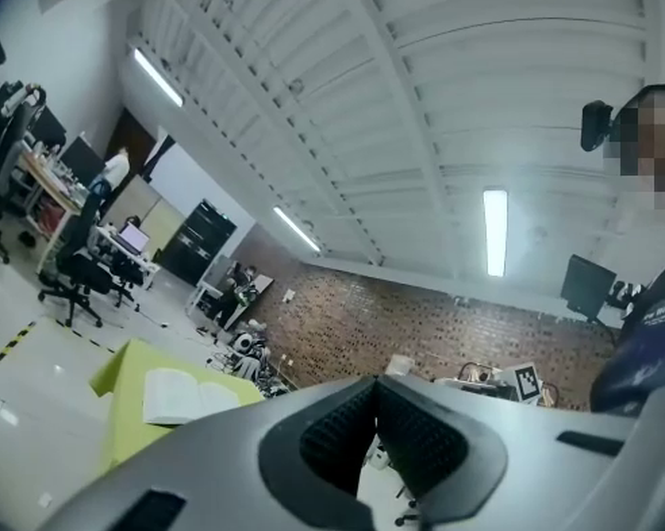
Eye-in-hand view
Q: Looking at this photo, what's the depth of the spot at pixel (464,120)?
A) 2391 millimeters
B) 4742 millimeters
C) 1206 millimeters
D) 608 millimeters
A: C) 1206 millimeters
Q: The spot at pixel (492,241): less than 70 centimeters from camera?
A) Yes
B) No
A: B) No
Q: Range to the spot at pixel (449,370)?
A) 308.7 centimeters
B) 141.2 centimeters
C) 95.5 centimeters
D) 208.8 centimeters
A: D) 208.8 centimeters
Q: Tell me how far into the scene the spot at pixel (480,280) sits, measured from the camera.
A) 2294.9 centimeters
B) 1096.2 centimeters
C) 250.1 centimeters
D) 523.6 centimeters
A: C) 250.1 centimeters
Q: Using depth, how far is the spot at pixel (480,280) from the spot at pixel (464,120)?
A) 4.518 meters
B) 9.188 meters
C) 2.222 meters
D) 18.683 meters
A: C) 2.222 meters
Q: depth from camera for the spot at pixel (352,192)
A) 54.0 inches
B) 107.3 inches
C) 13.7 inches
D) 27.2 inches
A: B) 107.3 inches
